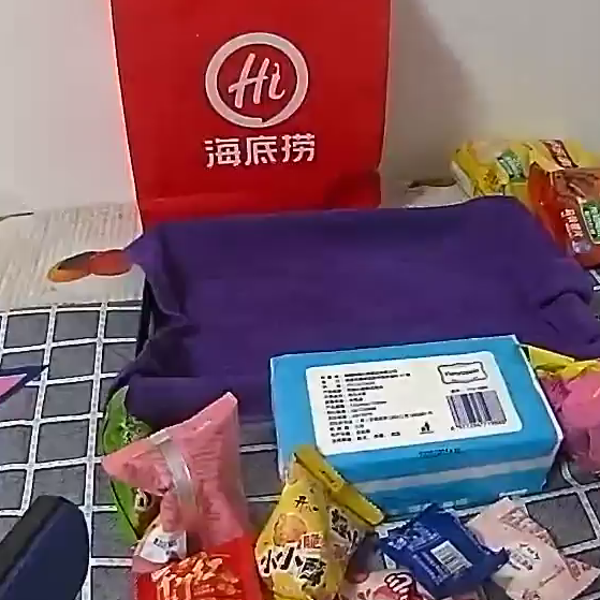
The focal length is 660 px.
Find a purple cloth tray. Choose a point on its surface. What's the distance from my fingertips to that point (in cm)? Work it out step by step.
Where the fingertips would meet: pixel (361, 485), depth: about 13.1 cm
Purple cloth tray: pixel (354, 289), depth: about 54.6 cm
Forward = object depth - fingertip depth = 54.6 - 13.1 = 41.5 cm
Right of the fingertips: about -0.6 cm
Down from the fingertips: about -5.5 cm
Total distance = sqrt(forward^2 + right^2 + down^2) = sqrt(41.5^2 + (-0.6)^2 + (-5.5)^2) = 41.9 cm
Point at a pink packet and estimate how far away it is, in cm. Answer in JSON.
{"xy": [188, 461], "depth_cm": 32.4}
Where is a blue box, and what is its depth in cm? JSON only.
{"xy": [413, 423], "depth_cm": 35.8}
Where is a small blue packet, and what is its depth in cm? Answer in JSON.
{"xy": [440, 552], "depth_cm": 32.6}
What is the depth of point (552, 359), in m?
0.39
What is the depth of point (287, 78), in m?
0.52
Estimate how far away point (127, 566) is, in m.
0.33
